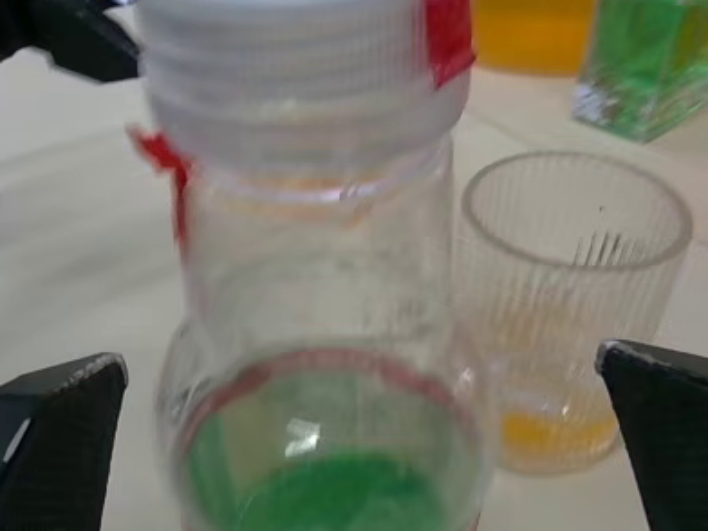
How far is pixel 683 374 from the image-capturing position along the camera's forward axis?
8.4 centimetres

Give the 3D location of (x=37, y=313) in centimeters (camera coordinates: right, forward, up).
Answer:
(-14.6, 31.6, -2.2)

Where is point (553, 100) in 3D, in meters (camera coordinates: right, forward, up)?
(0.134, 0.501, 0.112)

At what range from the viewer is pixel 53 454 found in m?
0.07

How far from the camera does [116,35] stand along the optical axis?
226 millimetres

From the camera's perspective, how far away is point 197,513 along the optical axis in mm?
122

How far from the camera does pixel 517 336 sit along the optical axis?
8.89 inches

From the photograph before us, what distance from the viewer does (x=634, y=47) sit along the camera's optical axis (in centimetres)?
43.5

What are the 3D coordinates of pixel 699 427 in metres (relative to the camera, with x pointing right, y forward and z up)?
(0.038, 0.080, -0.018)

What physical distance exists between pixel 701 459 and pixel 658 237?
0.16m

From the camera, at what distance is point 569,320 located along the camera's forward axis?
0.702ft

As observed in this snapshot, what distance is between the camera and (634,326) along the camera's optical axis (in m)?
0.22

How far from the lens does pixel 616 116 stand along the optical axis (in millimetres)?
456

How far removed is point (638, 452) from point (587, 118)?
40.8 cm

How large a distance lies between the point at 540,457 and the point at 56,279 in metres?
0.23
